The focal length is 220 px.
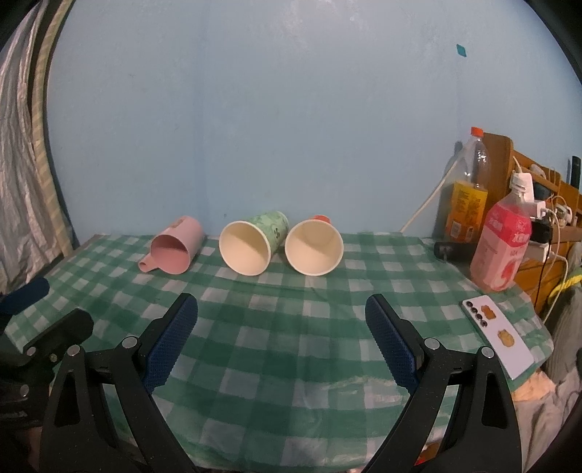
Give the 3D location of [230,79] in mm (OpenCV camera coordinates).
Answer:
(-98, -292, 336)

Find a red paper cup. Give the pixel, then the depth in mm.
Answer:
(314, 246), 402 mm

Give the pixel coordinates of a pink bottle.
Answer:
(499,246)

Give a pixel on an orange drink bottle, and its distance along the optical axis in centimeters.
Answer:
(466, 196), 33.5 centimeters

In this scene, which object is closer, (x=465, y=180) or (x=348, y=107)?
(x=348, y=107)

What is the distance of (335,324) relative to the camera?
0.253 m

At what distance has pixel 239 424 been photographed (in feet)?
0.461

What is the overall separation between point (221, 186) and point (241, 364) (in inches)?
13.14

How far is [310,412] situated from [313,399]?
0.014 m

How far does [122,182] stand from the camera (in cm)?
42.6

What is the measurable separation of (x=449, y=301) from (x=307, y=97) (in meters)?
0.417

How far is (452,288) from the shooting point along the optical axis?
0.285 m

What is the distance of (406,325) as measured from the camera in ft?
0.258

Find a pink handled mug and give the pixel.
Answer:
(174, 251)

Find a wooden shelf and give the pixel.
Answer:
(498, 159)

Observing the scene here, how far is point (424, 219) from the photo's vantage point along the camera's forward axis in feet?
1.438

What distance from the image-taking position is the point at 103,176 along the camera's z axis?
41.9 centimetres

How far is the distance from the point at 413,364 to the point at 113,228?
655 mm

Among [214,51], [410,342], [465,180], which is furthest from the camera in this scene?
[465,180]

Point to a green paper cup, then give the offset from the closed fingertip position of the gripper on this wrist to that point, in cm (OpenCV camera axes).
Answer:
(251, 246), offset (-5.2, -1.9, 24.4)

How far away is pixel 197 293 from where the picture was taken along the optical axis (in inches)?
11.95

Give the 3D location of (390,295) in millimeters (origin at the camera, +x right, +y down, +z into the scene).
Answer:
(156, 86, 291)
